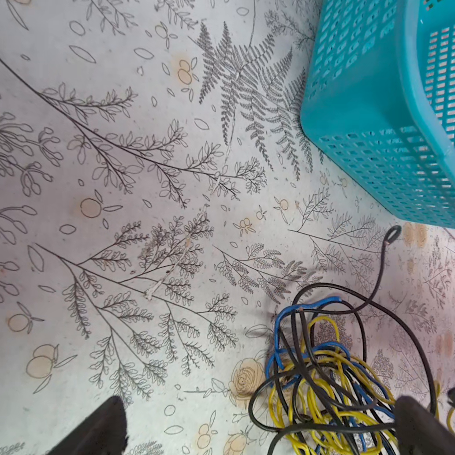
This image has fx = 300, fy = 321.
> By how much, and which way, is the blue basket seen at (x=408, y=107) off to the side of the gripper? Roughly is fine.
Right: 75 millimeters
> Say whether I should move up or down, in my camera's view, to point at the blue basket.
Up
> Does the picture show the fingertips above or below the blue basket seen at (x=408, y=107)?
Below
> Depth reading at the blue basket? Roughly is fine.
148 millimeters
